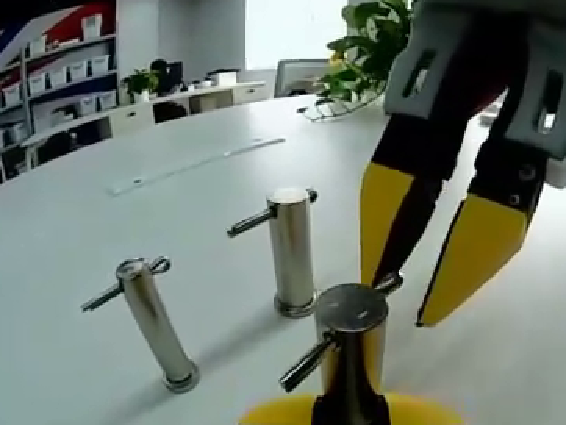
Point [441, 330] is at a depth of 14.8 cm.
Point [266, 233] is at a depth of 25.8 cm.
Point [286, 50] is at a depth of 357.6 cm.
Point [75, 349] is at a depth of 15.6 cm.
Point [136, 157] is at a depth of 57.1 cm.
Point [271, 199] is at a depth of 15.1 cm.
